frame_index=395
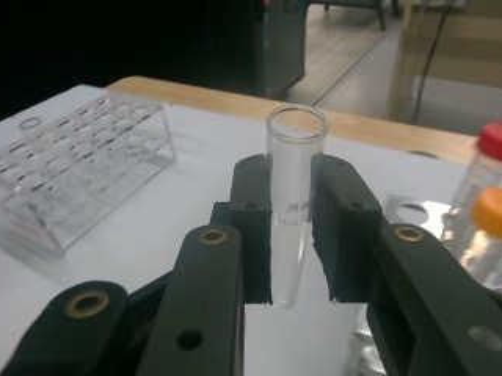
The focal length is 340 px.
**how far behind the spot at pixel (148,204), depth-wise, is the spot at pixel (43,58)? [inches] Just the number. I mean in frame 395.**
22.7

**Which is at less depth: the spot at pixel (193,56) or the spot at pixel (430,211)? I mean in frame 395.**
spot at pixel (430,211)

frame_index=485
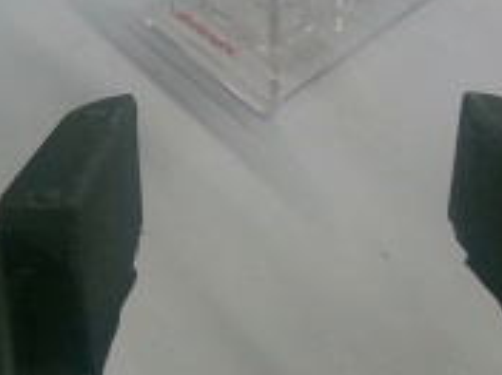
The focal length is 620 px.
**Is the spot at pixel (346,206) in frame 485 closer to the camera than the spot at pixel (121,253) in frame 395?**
yes

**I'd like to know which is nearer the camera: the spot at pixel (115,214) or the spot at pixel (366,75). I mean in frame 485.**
spot at pixel (115,214)

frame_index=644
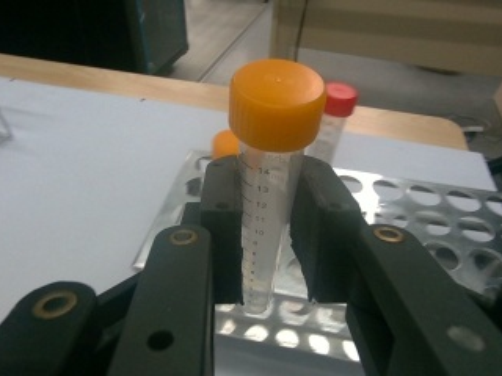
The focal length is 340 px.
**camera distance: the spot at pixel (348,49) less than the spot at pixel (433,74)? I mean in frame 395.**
no

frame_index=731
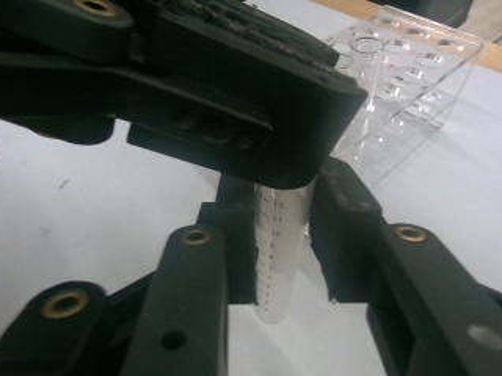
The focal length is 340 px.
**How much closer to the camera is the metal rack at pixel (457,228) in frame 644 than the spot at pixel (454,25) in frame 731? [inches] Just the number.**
56.5

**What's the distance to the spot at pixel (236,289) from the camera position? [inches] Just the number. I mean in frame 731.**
3.2

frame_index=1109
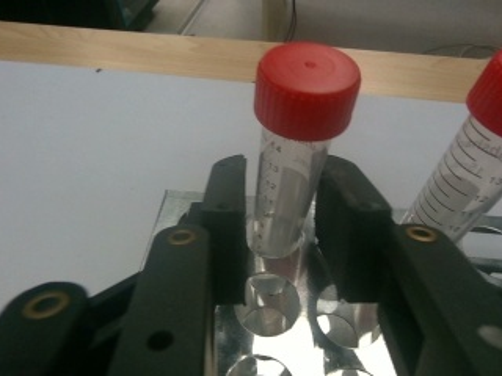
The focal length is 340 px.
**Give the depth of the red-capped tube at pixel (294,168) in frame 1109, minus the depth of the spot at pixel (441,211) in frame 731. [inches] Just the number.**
-5.8

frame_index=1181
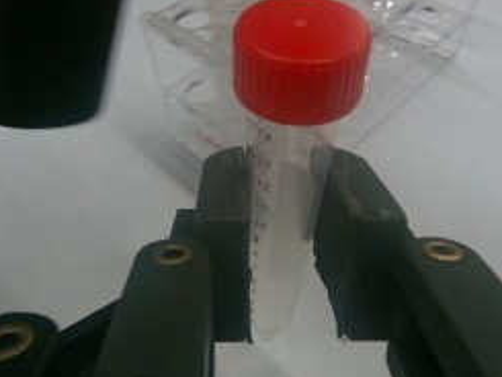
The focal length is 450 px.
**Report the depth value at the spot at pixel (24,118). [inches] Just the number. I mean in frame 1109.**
10.4

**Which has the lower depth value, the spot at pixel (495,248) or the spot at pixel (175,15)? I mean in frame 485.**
spot at pixel (495,248)

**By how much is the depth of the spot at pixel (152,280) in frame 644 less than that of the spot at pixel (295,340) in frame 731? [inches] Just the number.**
4.4

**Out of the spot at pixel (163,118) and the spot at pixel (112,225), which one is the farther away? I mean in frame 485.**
spot at pixel (163,118)

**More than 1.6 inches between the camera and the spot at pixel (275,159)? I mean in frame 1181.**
yes

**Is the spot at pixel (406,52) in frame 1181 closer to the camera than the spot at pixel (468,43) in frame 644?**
yes

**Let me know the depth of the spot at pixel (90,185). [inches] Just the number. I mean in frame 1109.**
8.7

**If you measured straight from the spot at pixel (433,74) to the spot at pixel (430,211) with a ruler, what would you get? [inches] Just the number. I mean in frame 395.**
52.8

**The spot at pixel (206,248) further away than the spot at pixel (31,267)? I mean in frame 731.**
no

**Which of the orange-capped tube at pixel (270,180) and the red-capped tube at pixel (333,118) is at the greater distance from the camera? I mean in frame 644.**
red-capped tube

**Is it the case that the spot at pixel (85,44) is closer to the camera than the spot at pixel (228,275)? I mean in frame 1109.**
no

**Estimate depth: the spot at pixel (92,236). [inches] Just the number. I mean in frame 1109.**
7.8

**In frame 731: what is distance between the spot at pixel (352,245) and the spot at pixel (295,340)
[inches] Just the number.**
4.4

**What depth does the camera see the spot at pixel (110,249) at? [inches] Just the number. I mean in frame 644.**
10.4

